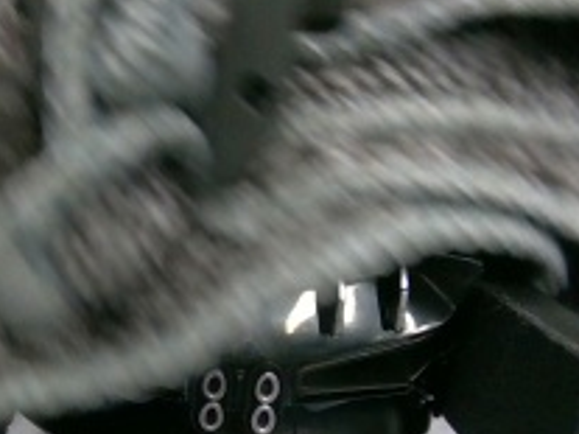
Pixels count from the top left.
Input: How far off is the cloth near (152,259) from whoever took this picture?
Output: ~65 millimeters
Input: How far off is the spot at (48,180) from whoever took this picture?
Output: ~62 millimeters
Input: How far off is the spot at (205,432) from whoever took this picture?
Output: ~73 millimeters
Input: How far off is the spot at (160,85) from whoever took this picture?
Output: ~63 millimeters
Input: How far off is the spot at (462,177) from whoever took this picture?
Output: ~76 millimeters
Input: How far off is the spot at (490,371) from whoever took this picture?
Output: ~78 millimeters
